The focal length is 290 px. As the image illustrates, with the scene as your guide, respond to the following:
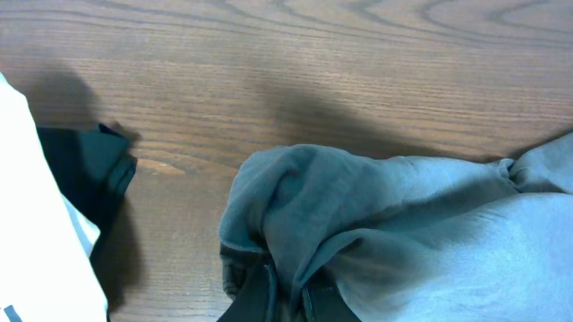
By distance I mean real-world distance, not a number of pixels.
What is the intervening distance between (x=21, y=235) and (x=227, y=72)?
0.804 feet

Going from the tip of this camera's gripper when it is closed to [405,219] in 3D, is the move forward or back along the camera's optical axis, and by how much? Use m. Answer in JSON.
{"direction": "forward", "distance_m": 0.167}

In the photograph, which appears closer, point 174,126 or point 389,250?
point 389,250

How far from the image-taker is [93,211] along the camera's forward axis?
0.849ft

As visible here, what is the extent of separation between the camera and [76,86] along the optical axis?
0.329 metres

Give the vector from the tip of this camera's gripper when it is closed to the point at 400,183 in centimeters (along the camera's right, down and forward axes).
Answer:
(10.5, -1.3, 17.5)

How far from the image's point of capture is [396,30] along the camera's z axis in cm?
38.9

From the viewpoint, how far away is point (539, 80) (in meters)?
0.375

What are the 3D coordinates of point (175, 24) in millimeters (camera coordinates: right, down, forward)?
(-145, -176, 370)

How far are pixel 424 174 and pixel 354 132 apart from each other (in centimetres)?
8.8

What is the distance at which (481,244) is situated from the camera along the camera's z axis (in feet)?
0.826

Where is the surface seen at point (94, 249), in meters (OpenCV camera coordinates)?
(-0.179, 0.081, 0.265)

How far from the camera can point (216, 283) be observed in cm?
26.7

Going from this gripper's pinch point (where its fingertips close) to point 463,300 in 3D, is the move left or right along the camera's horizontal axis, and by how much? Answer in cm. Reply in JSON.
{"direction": "right", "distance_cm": 15.1}

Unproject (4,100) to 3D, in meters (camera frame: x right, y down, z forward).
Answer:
(-0.212, -0.045, 0.214)

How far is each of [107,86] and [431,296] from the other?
39.3cm

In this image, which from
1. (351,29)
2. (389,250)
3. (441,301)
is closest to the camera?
(389,250)

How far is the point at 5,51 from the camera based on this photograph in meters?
0.339

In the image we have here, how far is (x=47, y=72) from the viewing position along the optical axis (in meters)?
0.333

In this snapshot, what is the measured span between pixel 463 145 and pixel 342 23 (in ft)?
0.713

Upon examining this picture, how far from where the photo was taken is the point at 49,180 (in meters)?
0.215

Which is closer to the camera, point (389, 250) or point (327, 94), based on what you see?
point (389, 250)

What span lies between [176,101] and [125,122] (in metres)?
0.059

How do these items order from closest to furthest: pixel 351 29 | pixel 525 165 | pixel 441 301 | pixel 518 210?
pixel 441 301 < pixel 518 210 < pixel 525 165 < pixel 351 29

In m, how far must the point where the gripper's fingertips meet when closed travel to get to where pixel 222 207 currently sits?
0.207

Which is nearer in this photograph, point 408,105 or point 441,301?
point 441,301

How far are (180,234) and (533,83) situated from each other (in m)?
0.464
